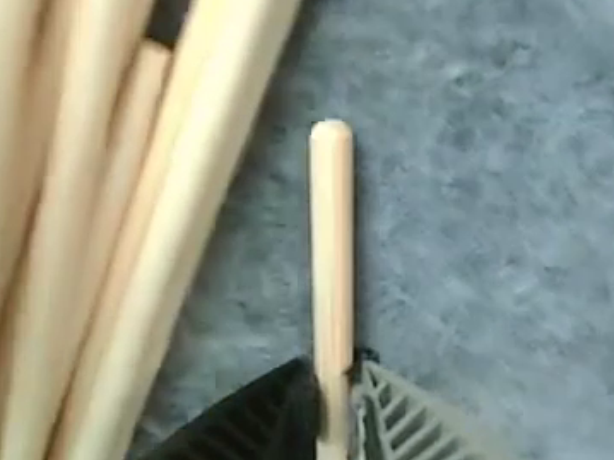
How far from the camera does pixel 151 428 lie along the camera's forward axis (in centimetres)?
12.6

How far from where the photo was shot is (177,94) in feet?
0.314

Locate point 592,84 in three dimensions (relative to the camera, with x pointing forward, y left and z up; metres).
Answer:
(0.098, -0.037, 0.019)

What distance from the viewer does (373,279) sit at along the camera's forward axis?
11.2 centimetres

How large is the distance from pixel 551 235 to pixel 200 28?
0.055 meters

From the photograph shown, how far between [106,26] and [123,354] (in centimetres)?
4.6

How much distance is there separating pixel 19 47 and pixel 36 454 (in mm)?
63

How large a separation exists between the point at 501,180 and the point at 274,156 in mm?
31

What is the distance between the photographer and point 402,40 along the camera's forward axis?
9.6 cm

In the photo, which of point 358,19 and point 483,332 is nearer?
point 358,19

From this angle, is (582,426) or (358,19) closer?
(358,19)

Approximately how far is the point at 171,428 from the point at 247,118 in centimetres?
5.6

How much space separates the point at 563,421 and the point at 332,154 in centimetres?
6.1

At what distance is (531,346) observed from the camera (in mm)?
117

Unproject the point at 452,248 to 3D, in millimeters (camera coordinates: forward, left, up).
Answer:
(109, -21, -3)

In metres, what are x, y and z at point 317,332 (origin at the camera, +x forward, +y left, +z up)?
(0.115, -0.002, -0.015)

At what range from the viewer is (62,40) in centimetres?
9.2

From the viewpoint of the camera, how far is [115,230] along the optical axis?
0.337ft

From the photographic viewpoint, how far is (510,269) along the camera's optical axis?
11.1 cm

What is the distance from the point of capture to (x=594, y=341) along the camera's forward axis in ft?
0.381

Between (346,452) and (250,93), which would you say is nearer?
(250,93)
